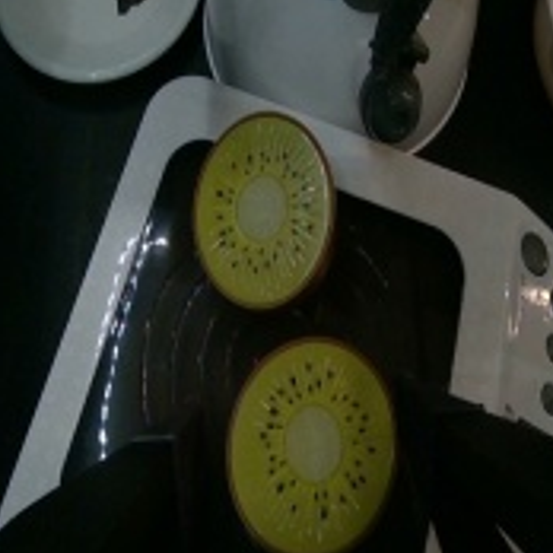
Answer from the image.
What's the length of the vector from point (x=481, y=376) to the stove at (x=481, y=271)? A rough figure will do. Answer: 3 cm
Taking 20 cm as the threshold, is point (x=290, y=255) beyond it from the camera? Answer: no
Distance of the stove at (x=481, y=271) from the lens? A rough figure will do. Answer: 16 cm
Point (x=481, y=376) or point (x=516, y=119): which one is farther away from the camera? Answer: point (x=516, y=119)
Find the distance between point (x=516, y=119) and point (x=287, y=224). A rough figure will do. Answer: 13 cm
